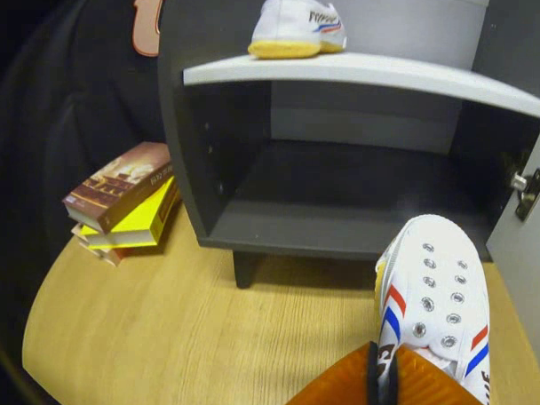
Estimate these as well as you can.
Query: Find the distance between the spot at pixel (x=448, y=138) and the spot at pixel (x=336, y=58). [centimetres] Roughly is fine. Number only.
Result: 35
Query: Point to the tabletop, then give the depth in centimetres.
Result: (x=163, y=340), 35 centimetres
Query: Can you tell how far the spot at pixel (x=253, y=343) is from the camera? [centimetres] Roughly is fine. Number only.
Result: 34
Query: Where in the image do you see the shoe cabinet, and how far from the camera (in centimetres)?
Result: (x=212, y=75), 24 centimetres
